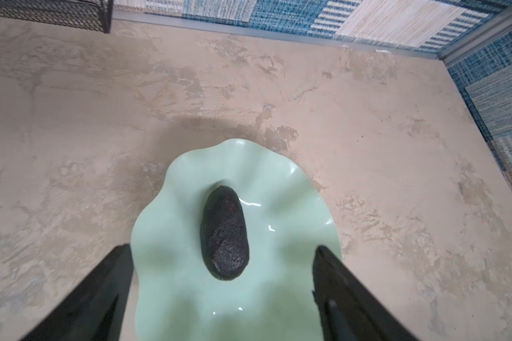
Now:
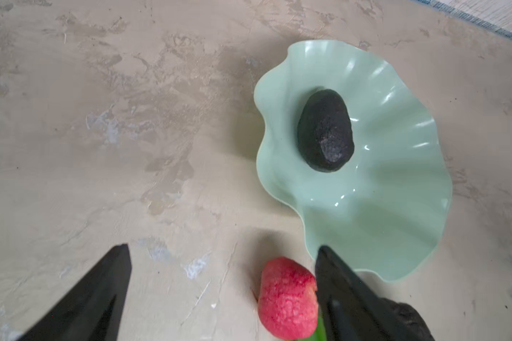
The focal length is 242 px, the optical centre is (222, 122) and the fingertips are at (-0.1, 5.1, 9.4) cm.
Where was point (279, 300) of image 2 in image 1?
out of view
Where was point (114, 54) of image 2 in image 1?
out of view
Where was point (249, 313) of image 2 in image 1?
out of view
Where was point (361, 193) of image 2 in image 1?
[275, 278]
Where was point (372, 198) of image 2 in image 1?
[284, 282]
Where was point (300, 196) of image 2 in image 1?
[208, 309]
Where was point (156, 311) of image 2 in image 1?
out of view
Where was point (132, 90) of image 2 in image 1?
[12, 249]
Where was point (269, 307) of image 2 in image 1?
out of view
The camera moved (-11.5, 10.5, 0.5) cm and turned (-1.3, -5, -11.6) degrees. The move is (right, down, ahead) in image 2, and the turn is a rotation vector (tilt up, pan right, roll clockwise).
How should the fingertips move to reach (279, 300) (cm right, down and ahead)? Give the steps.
In image 1: out of view, so can't triangulate
Depth by eye ~ 19.0 cm
Right of the camera ~ 4.5 cm
Down from the camera ~ 13.1 cm
From the fingertips = (right, down, depth) - fingertips = (4.5, 13.1, 19.0) - (-0.1, 5.1, 9.4) = (4.6, 8.0, 9.6) cm
Between the fingers? no
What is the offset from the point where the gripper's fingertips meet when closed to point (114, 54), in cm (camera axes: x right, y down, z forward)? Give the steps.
In image 1: out of view, so can't triangulate
Depth by eye ~ 27.0 cm
Right of the camera ~ -11.9 cm
Down from the camera ~ -7.1 cm
From the fingertips = (right, down, depth) - fingertips = (-11.9, -7.1, 27.0) - (-0.1, 5.1, 9.4) = (-11.8, -12.2, 17.6) cm
Between the fingers? no
